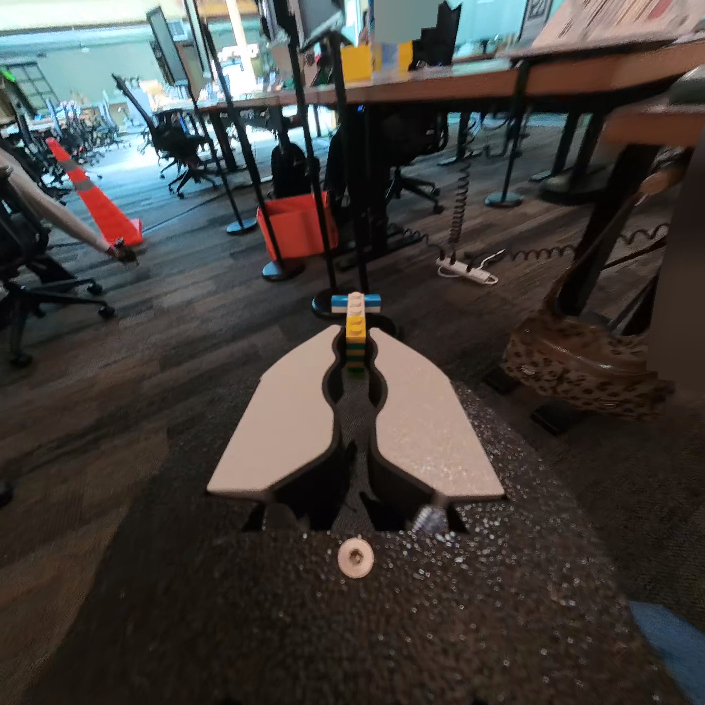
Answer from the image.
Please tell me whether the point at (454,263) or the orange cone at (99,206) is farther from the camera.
The orange cone at (99,206) is farther.
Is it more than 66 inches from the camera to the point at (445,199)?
yes
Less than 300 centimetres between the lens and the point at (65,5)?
no
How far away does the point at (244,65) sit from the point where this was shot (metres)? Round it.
Estimated at 3.42 metres.
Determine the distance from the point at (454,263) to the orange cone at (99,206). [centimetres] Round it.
They're about 254 centimetres apart.
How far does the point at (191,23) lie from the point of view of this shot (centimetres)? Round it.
Maybe 139 centimetres.
